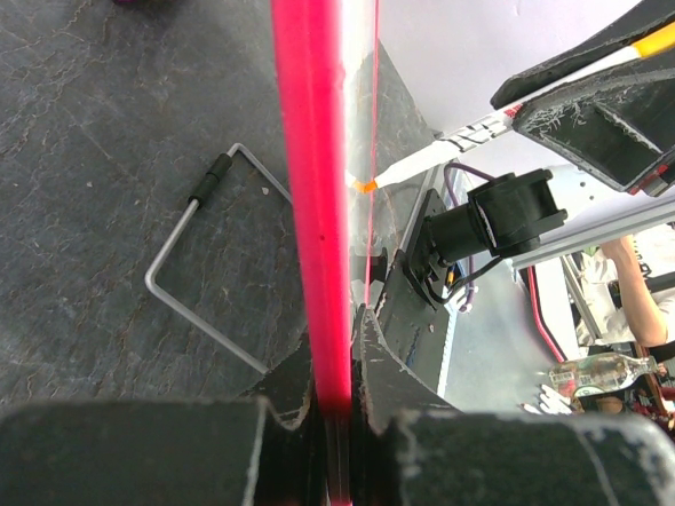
Give me the range from the camera to the surface at (74,131). No need to be exact. Spell it out.
Two hundred thirty-eight millimetres.
Which is closer to where the photo was taken from, the surface at (237,338) or the surface at (525,216)?
The surface at (237,338).
Which is farther from the spot the photo was taken from, the surface at (406,298) or the surface at (669,29)?
The surface at (406,298).
Which is closer: the surface at (605,81), the surface at (595,18)?
The surface at (605,81).
What's the 3D distance the surface at (74,131) to the surface at (406,298)? No need to be exact. Spell it out.
Three hundred thirty-four millimetres.
